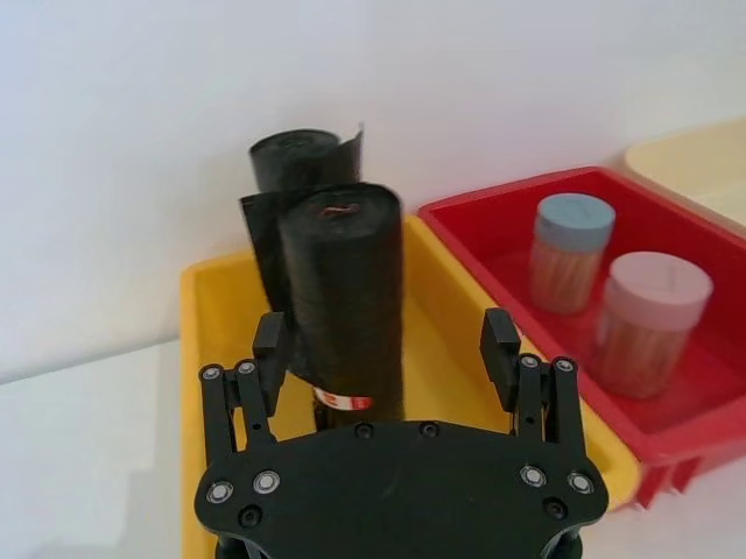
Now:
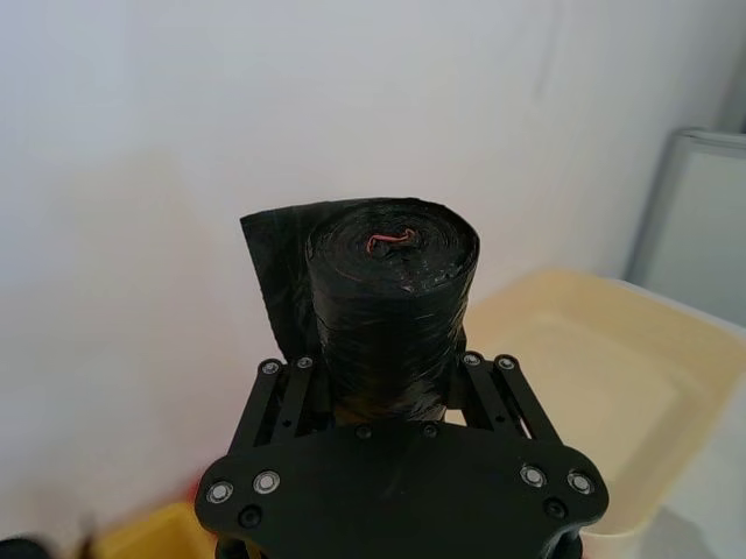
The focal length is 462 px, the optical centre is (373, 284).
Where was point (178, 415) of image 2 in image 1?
[420, 129]
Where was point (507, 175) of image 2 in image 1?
out of view
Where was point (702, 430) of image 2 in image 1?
out of view
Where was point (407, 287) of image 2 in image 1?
moved
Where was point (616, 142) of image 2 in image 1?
out of view
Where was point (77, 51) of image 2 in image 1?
out of view
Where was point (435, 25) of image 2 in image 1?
out of view
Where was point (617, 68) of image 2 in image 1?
out of view
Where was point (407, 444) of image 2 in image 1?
on the gripper
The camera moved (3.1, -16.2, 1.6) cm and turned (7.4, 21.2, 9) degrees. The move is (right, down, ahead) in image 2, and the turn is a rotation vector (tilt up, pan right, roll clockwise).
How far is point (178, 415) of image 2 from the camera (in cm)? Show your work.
Match in image 1: (420, 129)
Lens distortion: small
With the camera's turn undone = (420, 129) rotated by (-7.4, -21.2, -9) degrees = (227, 197)
Parallax in y = 197 − 415 = -218 px
Pixels from centre = 197 − 284 = -87 px
Depth = (focal length × move down − pixels from centre × move ahead) / parallax = (462 × (-16.2) − (-87) × 1.6) / (-218) = (-7484.4 − (-139.2)) / (-218) = -7345.2 / (-218) = 33.7 cm
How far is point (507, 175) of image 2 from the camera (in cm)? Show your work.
Match in image 1: out of view, so can't triangulate
Estimated depth ≈ 49.2 cm
